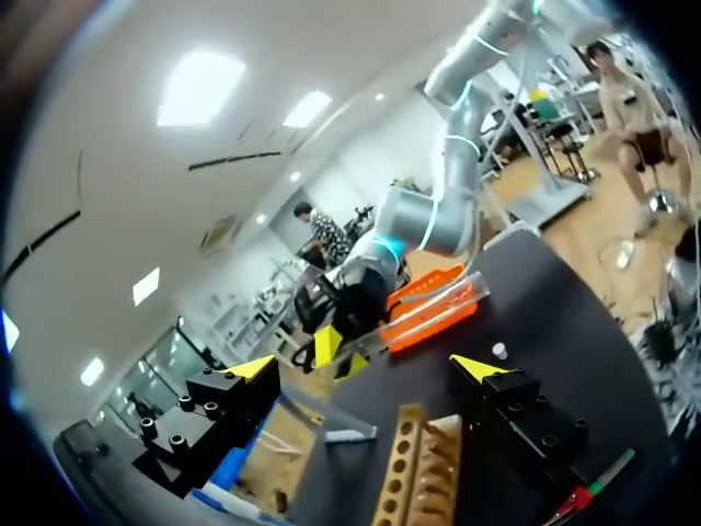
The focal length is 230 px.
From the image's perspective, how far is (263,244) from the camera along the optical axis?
609.2cm

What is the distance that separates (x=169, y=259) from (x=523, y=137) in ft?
15.697

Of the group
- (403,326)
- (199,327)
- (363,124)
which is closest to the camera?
(403,326)

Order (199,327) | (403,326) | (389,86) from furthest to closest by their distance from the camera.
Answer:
(199,327) → (389,86) → (403,326)

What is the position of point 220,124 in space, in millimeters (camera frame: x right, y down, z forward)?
(-1342, -1424, 1555)

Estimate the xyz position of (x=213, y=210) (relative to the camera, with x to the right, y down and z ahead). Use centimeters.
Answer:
(-227.8, -97.2, 293.0)

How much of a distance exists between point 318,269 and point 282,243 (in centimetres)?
437.1

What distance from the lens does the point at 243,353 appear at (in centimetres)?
400.5

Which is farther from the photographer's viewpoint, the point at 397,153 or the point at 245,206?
the point at 397,153

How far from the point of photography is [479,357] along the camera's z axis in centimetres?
38.3

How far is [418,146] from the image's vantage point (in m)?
4.433

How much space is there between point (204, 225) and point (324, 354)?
3805mm

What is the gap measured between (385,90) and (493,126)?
2466mm

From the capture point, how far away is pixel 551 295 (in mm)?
343

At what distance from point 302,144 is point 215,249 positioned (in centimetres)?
283.6

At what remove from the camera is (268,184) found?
398.0 cm

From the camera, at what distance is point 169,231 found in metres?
2.195

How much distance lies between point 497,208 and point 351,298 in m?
1.748

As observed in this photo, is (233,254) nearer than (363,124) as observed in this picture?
No

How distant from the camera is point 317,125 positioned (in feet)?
10.579

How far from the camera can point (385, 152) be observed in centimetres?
467.4

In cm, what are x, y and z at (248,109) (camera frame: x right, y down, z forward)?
(-113.9, -165.1, 167.5)
